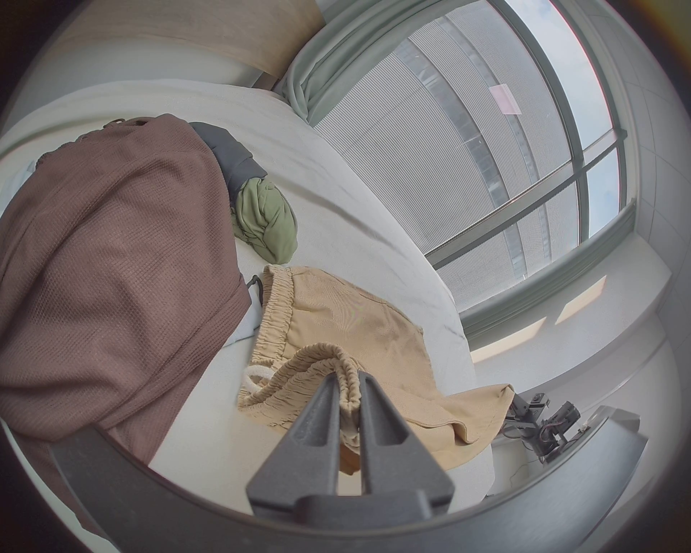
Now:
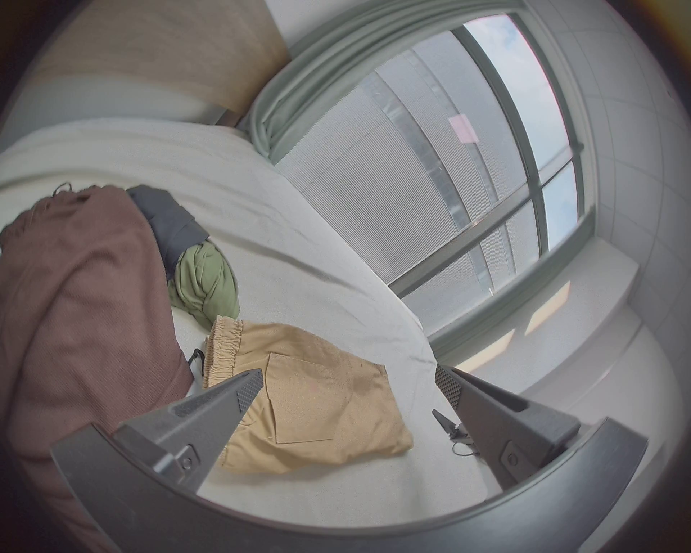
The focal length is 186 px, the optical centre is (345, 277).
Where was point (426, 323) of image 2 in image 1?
[457, 299]
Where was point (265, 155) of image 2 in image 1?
[304, 117]
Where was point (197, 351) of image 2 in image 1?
[255, 278]
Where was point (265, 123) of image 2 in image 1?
[303, 85]
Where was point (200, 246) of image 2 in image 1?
[261, 179]
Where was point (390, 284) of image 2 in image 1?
[425, 255]
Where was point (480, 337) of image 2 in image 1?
[508, 321]
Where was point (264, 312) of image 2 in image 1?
[317, 254]
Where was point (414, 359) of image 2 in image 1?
[447, 329]
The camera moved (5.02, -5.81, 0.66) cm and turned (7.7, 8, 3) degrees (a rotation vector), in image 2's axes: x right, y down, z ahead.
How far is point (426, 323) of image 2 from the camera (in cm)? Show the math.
Same point in image 1: (457, 299)
Lens distortion: too large to triangulate
Estimated depth ~ 173.0 cm
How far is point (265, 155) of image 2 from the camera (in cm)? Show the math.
Same point in image 1: (304, 117)
Lens distortion: too large to triangulate
Estimated depth ~ 85.5 cm
